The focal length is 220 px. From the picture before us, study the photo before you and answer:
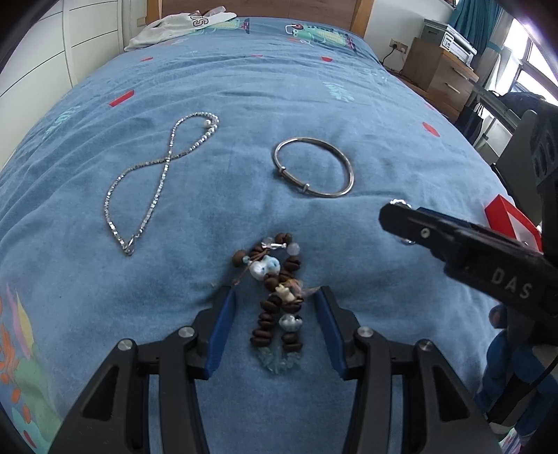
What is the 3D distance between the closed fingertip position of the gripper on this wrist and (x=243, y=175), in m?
0.084

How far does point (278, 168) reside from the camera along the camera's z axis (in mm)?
161

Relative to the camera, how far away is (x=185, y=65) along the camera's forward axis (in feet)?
0.979

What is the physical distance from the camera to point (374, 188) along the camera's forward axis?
0.542 ft

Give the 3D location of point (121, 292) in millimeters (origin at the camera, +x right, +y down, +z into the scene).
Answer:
(-90, 33, 98)

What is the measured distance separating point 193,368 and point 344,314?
6.8 cm

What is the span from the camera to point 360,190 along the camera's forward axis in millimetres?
162

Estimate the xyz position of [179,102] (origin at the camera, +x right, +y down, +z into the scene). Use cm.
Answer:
(-11.5, -15.7, 19.9)

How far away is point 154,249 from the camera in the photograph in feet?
0.374

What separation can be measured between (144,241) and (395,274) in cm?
16.3

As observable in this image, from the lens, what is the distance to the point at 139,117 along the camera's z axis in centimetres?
17.6

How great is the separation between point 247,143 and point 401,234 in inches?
5.49

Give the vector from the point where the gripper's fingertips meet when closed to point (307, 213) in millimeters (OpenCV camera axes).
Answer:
(21, -50, 12)

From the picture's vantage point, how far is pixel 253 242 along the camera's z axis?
0.125m

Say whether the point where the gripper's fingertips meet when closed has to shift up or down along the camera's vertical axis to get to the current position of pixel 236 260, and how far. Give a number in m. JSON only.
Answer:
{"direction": "up", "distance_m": 0.021}

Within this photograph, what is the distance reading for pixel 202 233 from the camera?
0.405 ft

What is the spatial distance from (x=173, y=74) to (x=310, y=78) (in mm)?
246

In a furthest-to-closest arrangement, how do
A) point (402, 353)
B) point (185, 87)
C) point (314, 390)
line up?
point (185, 87) > point (314, 390) > point (402, 353)

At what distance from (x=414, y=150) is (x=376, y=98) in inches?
7.31

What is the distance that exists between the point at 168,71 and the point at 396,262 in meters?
0.460

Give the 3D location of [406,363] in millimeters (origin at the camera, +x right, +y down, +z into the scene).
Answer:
(50, 50, 61)

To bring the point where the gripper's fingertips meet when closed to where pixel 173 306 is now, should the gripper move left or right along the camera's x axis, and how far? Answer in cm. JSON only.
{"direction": "left", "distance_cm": 5.5}

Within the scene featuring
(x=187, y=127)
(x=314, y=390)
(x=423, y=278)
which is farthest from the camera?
(x=187, y=127)

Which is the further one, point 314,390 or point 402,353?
point 314,390

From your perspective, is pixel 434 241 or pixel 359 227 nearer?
pixel 434 241

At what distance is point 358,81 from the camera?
14.50 inches

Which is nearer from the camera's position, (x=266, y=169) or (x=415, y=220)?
(x=415, y=220)
